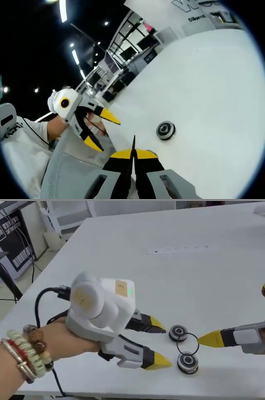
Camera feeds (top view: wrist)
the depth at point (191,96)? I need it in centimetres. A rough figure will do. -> 20
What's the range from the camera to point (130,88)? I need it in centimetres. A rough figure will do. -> 60
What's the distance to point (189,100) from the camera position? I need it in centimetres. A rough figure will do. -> 19
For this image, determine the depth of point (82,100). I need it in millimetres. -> 199
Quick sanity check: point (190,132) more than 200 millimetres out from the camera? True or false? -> False
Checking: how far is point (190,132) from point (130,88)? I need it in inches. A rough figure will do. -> 20
